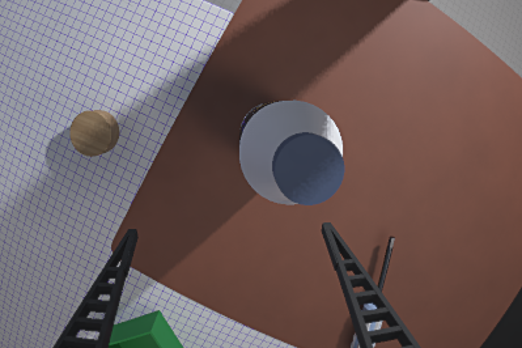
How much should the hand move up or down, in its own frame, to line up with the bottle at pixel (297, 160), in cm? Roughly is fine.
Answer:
up by 4 cm
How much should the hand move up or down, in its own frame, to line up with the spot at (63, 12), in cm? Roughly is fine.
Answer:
up by 9 cm
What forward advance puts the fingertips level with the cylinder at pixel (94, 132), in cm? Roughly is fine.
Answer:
about 15 cm
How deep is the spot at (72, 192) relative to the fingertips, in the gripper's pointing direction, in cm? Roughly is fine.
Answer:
about 15 cm
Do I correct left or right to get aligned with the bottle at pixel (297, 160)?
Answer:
right
